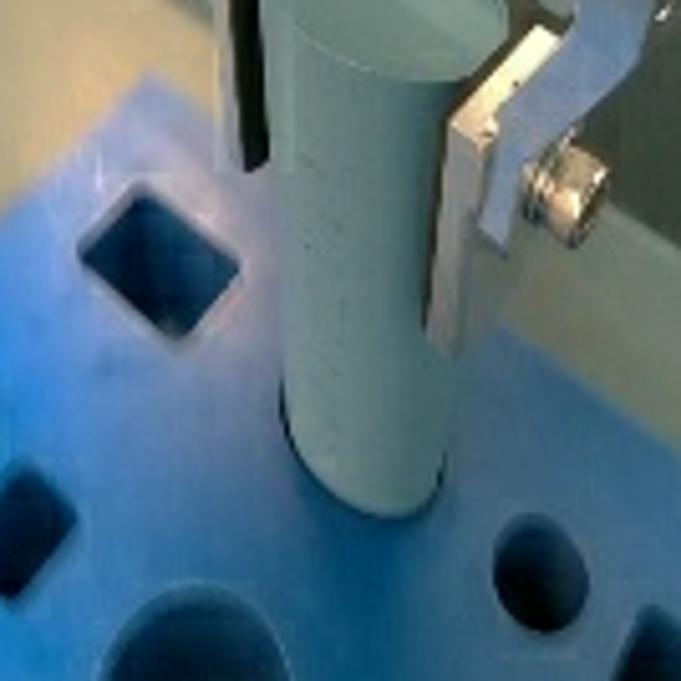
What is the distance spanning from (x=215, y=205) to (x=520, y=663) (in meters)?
0.129

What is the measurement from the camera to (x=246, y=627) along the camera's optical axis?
7.37 inches

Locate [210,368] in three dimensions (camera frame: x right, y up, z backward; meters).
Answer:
(-0.034, -0.006, -0.209)

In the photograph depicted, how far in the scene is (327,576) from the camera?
0.183 meters

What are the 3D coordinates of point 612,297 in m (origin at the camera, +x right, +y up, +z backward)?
(0.098, 0.011, -0.288)

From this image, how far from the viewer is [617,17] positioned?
9.9cm

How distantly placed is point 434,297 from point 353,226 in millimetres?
16

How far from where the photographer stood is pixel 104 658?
0.172 m

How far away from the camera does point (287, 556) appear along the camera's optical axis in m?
0.185

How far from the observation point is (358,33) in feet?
0.389

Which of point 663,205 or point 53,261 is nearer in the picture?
point 53,261

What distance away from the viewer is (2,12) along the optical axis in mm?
355

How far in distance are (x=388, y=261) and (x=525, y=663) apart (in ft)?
0.268

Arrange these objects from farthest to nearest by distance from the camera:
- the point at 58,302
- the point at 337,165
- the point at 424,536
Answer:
the point at 58,302, the point at 424,536, the point at 337,165

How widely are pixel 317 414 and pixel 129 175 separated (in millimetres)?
107

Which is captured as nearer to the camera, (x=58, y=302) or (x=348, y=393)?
(x=348, y=393)

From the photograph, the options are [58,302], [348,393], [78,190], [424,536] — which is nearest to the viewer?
[348,393]

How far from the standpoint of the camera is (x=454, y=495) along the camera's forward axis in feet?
0.634

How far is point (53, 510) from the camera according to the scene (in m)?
0.201

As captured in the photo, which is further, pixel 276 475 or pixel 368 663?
pixel 276 475

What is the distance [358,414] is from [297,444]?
0.034 metres

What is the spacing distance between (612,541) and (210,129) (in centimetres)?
15.0

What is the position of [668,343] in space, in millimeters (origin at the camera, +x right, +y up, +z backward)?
(114, -1, -279)
